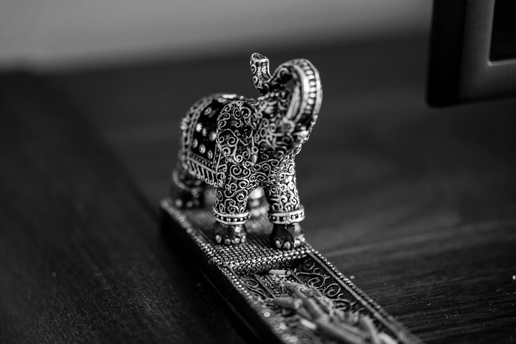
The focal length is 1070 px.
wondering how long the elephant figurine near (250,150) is 0.067 metres
